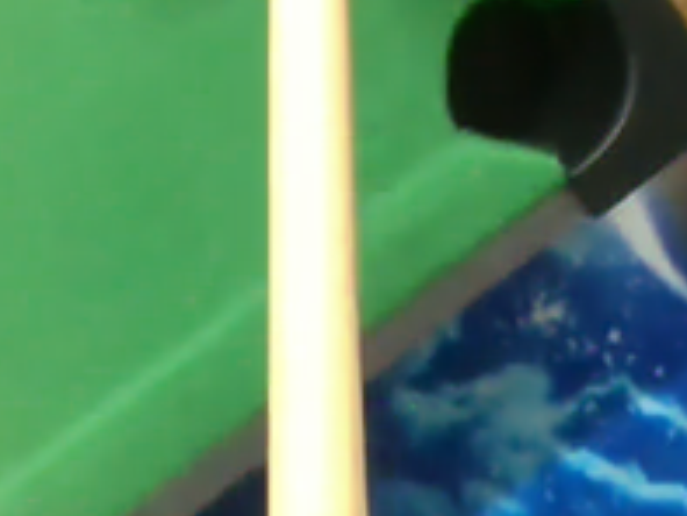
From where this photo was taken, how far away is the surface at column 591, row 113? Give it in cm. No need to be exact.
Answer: About 32 cm.
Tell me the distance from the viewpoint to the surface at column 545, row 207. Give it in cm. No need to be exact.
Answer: About 31 cm.
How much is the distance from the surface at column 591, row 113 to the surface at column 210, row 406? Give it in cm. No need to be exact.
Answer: About 10 cm.
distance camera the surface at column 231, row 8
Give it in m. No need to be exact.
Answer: About 0.31 m.
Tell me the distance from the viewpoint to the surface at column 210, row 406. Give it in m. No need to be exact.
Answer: About 0.31 m.
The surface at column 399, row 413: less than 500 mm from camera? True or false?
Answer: True.
